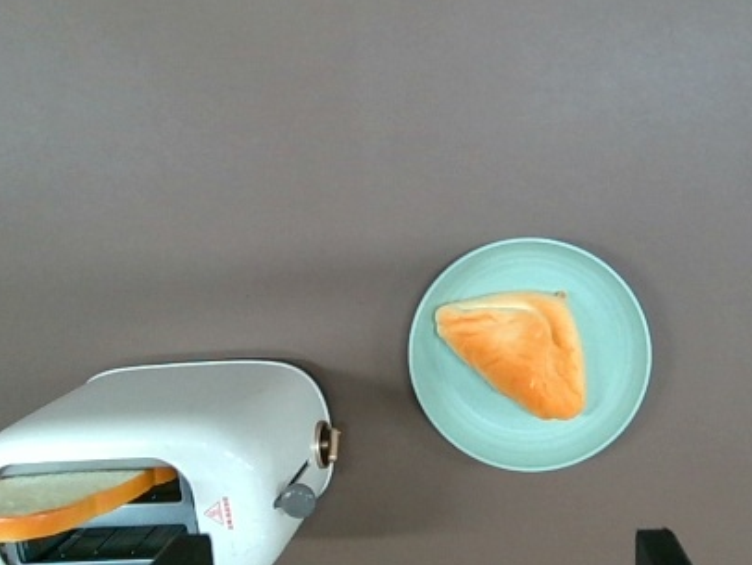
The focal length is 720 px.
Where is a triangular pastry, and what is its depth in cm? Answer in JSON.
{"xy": [517, 352], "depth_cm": 56.7}
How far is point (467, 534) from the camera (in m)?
0.65
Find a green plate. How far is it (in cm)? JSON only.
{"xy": [617, 391], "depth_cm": 60.1}
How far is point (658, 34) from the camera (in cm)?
56.3
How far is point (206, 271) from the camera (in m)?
0.62
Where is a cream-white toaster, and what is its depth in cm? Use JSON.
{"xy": [154, 439], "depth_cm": 48.0}
